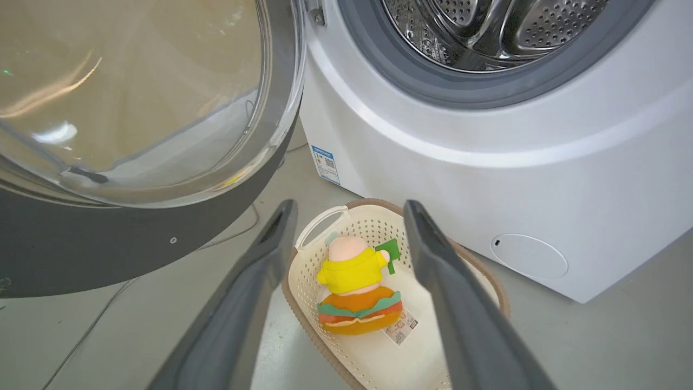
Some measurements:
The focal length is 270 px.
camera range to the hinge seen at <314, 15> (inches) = 16.0
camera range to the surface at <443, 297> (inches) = 2.9
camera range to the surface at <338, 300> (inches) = 17.6
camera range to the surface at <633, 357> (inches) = 15.4
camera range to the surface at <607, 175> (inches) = 11.0
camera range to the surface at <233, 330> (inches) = 2.4
